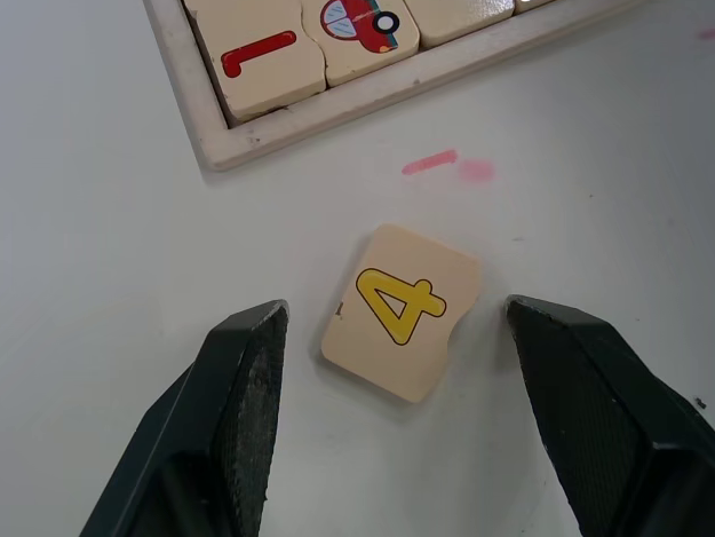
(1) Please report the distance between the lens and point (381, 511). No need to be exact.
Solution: Roughly 9 cm.
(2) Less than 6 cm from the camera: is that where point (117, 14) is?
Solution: Nope
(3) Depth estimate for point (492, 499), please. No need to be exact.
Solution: About 9 cm.
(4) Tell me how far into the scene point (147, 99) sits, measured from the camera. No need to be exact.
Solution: Point (147, 99) sits about 12 cm away.
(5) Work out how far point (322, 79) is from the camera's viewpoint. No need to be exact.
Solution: 11 cm or so.
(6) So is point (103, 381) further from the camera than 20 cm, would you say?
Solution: Nope
